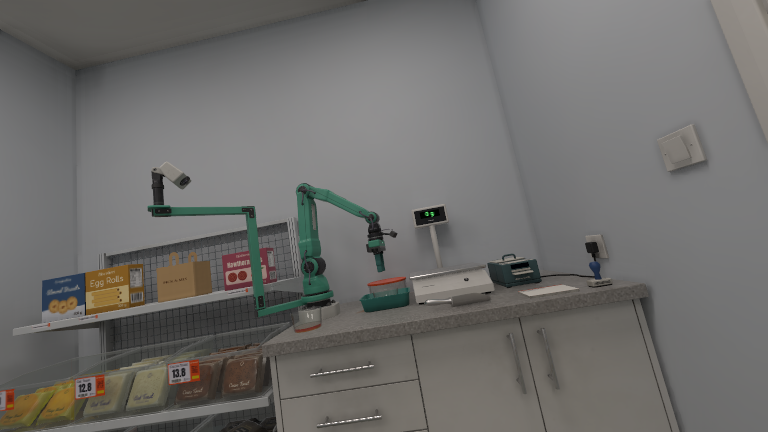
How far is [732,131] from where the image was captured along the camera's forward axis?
1.771ft

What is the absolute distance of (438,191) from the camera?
4.959ft

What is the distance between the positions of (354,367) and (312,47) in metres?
1.780

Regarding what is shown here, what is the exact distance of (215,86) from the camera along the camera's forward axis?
1724 mm

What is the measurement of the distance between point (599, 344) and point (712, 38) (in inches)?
31.19

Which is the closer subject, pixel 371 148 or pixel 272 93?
pixel 371 148

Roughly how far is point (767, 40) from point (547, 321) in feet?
2.445

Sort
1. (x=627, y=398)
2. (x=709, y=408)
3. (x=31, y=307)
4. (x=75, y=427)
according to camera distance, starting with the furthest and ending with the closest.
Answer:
(x=31, y=307), (x=75, y=427), (x=627, y=398), (x=709, y=408)

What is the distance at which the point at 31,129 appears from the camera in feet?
5.089

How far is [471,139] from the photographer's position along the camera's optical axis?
153.3 centimetres

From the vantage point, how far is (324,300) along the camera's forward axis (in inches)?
45.71

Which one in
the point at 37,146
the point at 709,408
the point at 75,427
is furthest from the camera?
the point at 37,146

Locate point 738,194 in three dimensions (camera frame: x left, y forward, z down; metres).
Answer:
(-0.714, 0.549, -0.043)

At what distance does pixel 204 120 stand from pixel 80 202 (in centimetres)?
92.9

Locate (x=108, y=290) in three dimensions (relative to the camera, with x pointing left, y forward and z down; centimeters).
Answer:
(128.6, 127.2, 34.8)

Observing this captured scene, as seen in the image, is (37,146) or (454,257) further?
(37,146)

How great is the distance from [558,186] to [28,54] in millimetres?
2978

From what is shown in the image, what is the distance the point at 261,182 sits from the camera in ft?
5.288

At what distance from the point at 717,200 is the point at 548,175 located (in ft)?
2.106

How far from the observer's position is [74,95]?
1.802 metres

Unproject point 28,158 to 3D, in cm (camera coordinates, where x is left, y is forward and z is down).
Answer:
(197.6, 151.5, -32.0)

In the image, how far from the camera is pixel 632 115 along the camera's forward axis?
75.0 centimetres
